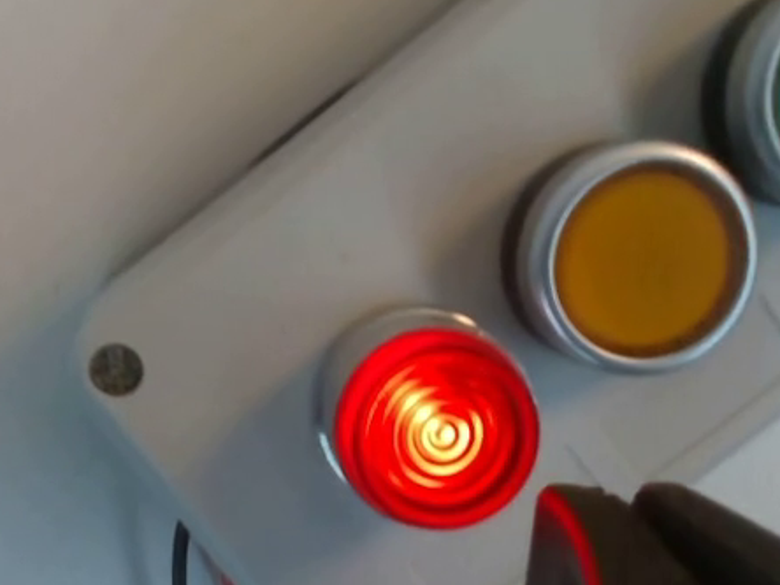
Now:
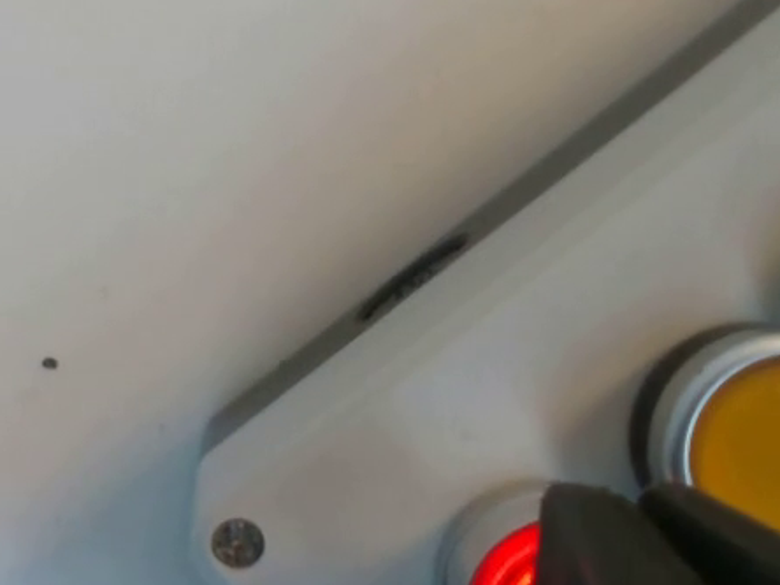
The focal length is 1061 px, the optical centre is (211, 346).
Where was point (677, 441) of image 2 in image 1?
[542, 257]
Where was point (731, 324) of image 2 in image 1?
[597, 143]
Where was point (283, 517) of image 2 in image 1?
[162, 344]
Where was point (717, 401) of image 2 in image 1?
[580, 213]
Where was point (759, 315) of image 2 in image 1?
[623, 128]
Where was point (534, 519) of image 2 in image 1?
[404, 332]
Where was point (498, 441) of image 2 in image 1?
[372, 265]
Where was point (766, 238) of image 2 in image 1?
[632, 56]
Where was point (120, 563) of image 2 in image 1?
[15, 427]
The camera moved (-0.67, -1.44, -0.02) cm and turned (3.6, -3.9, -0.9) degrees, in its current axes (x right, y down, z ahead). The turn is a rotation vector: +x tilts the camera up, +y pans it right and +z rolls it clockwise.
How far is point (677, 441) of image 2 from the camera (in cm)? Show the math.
Same point in image 1: (542, 257)
Lens distortion: small
With the camera's turn undone = (542, 257) rotated by (-3.6, 3.9, 0.9) degrees = (623, 328)
Disparity in y = 328 - 441 = -113 px
Pixels from centre = 328 - 346 = -18 px
Depth = (focal length * move down - pixels from centre * move ahead) / disparity = (1061 * (-1.44) - (-18) * (-0.02)) / (-113) = (-1527.84 - 0.36) / (-113) = -1528.2 / (-113) = 13.5 cm
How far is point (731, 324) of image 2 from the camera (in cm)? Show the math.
Same point in image 1: (597, 143)
Lens distortion: small
With the camera's turn undone = (597, 143) rotated by (-3.6, 3.9, 0.9) degrees = (679, 213)
Disparity in y = 213 - 324 = -111 px
Pixels from centre = 213 - 346 = -133 px
Depth = (focal length * move down - pixels from centre * move ahead) / disparity = (1061 * (-1.44) - (-133) * (-0.02)) / (-111) = (-1527.84 - 2.66) / (-111) = -1530.5 / (-111) = 13.8 cm
